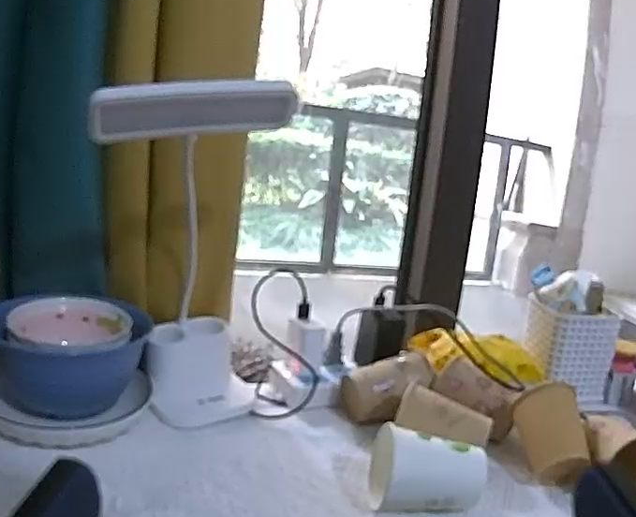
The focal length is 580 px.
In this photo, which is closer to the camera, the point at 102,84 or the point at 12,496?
the point at 12,496

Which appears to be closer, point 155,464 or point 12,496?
point 12,496

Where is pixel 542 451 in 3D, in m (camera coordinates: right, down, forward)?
(0.201, 0.170, 0.464)

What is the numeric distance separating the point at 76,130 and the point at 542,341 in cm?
57.4

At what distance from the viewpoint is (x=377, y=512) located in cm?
42.2

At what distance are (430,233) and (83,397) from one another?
469mm

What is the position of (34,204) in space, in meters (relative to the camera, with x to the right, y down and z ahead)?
(-0.285, -0.059, 0.528)

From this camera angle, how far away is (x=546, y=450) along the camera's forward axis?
1.514 ft

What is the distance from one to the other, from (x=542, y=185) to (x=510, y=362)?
6.413 feet

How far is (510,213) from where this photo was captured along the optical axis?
2467 mm

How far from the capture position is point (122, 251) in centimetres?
56.0

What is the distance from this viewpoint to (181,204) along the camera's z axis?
0.551 meters

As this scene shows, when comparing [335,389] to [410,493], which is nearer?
[410,493]

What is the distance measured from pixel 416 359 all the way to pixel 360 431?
0.096 metres

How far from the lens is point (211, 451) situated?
0.485 metres

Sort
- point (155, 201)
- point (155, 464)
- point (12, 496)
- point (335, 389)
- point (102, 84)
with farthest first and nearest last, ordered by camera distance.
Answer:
point (335, 389)
point (155, 201)
point (102, 84)
point (155, 464)
point (12, 496)

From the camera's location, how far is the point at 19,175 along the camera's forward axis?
522 millimetres

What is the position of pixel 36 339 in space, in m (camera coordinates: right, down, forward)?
(-0.272, 0.073, 0.503)

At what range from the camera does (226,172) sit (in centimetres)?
56.2

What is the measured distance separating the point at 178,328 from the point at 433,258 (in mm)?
346

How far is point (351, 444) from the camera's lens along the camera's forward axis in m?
0.530

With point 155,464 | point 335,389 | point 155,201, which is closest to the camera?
point 155,464

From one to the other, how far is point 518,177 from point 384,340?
205.0 cm
